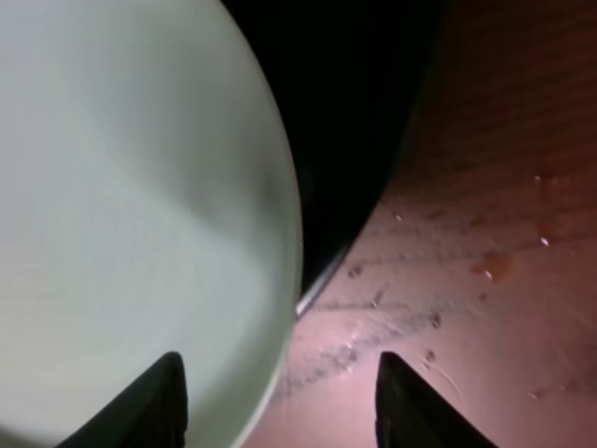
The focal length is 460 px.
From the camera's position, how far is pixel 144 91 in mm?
126

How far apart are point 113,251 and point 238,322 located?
4.6 centimetres

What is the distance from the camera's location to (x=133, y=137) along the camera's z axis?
0.425 feet

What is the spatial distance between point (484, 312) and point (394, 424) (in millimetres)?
78

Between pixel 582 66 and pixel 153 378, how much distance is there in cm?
13.3

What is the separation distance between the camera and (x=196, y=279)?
134 millimetres

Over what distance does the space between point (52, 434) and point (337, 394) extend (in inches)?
4.04

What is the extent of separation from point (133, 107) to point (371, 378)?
0.383ft

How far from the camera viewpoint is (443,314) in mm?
149

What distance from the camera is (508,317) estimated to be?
5.75 inches

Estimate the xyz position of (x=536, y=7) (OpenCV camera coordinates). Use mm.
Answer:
(64, -58, 125)

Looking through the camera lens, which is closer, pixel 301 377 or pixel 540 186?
pixel 540 186

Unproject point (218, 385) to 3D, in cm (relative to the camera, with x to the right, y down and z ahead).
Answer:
(-2.4, 4.8, 13.2)

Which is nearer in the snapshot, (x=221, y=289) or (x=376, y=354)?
(x=221, y=289)

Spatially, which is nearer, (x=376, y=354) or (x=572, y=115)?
(x=572, y=115)

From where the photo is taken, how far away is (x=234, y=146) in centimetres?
12.3

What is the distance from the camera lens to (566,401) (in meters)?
0.150

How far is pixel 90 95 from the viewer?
12.9 cm

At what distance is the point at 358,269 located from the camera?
5.86 inches

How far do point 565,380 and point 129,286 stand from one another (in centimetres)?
14.2

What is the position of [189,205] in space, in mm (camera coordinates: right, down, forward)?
(-32, -5, 130)
